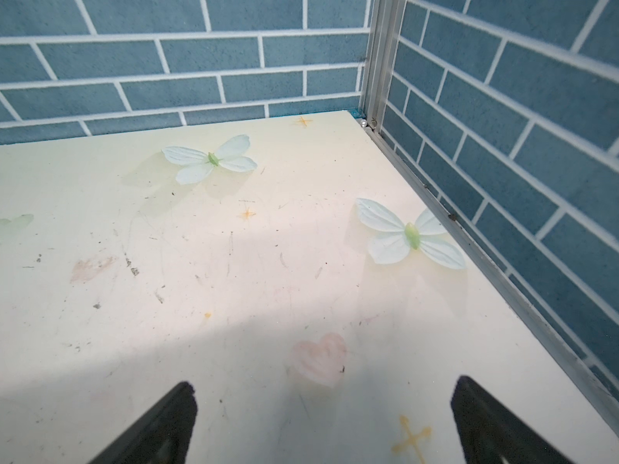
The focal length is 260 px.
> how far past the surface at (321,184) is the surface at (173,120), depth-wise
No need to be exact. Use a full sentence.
The surface at (173,120) is farther from the camera than the surface at (321,184) by 10 centimetres.
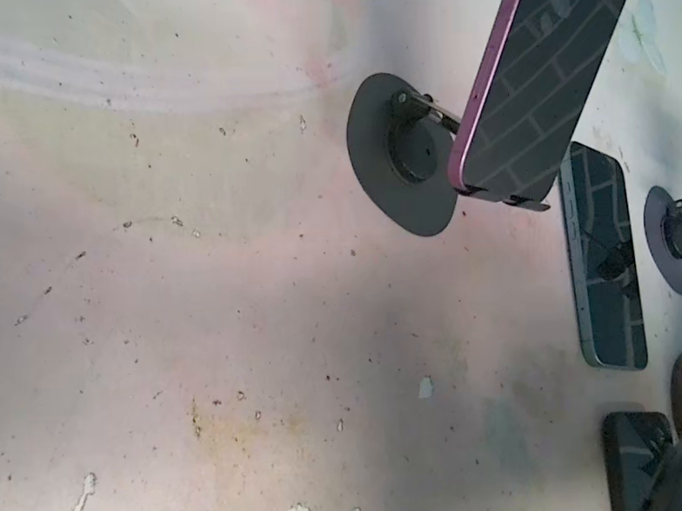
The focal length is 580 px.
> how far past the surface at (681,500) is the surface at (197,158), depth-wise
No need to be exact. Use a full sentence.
The surface at (197,158) is farther from the camera than the surface at (681,500) by 9 centimetres.
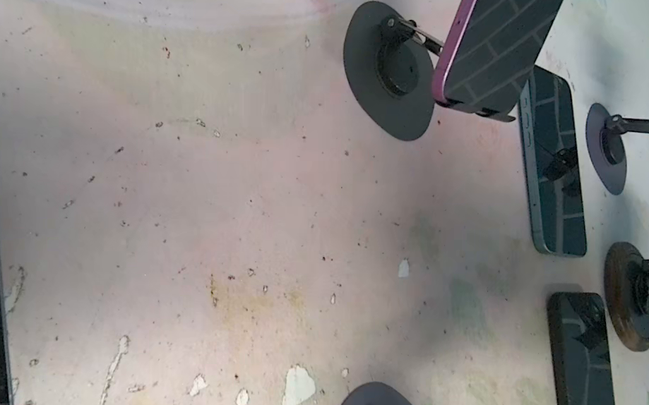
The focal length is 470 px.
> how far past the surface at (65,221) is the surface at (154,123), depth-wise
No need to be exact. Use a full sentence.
The surface at (154,123) is farther from the camera than the surface at (65,221) by 3 centimetres.
